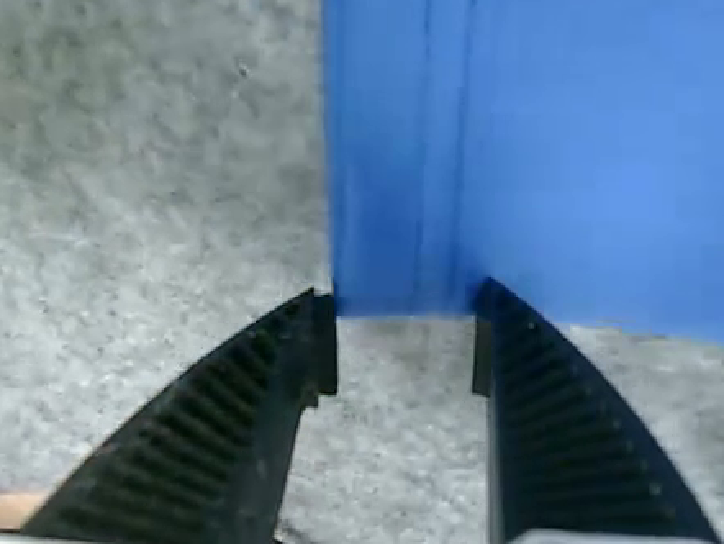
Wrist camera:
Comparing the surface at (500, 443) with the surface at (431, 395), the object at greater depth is the surface at (431, 395).
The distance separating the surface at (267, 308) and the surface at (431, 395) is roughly 3.6 centimetres.
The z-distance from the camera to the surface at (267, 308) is 13.5 centimetres.
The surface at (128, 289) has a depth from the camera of 13.5 centimetres.
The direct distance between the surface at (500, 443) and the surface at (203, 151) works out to 6.3 centimetres.
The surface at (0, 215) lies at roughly 12.8 centimetres from the camera.
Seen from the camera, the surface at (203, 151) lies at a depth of 11.7 centimetres.
